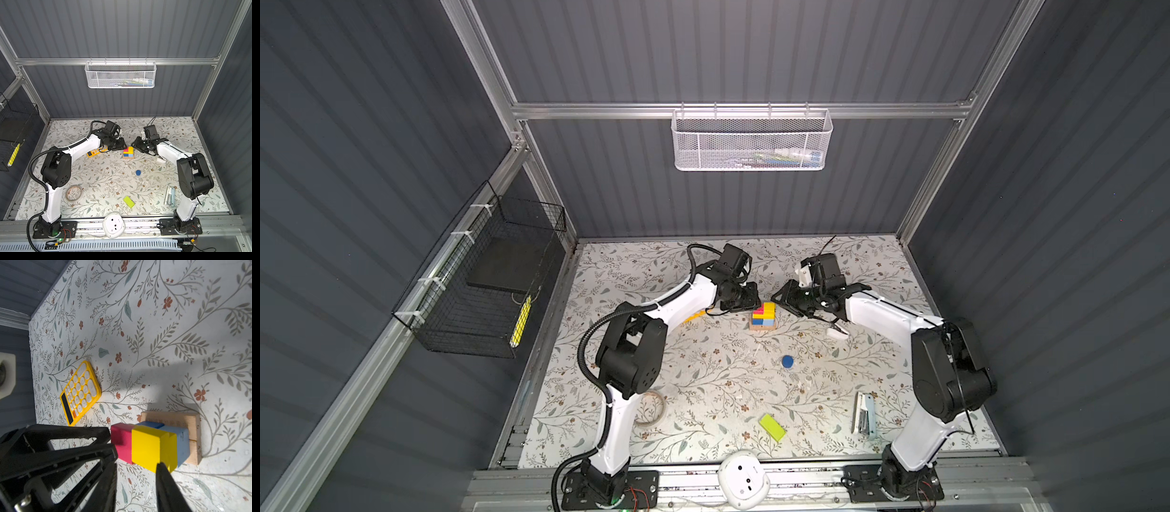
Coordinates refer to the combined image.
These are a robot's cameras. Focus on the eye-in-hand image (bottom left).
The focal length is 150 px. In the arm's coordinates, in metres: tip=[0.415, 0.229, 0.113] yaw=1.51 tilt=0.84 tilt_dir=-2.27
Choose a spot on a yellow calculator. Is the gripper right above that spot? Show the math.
Yellow calculator: at (81, 391)
Spot straight below the gripper: (162, 452)
Error right in the image ~ -0.230 m
Error up in the image ~ 0.041 m
Image right, in the arm's axes = (cos(yaw), sin(yaw)) = (cos(1.51), sin(1.51)) = (0.061, 0.998)
Image up, in the arm's axes = (-sin(yaw), cos(yaw)) = (-0.998, 0.061)
Move = error right * image right + error up * image up = -0.230 * (0.061, 0.998) + 0.041 * (-0.998, 0.061) = (-0.055, -0.227) m
Goal = tip + move = (0.415, 0.229) + (-0.055, -0.227) = (0.360, 0.002) m
Length of the move = sqrt((-0.055)**2 + (-0.227)**2) = 0.234 m
Lined up (within 0.02 m)? 0.234 >= 0.02, so no
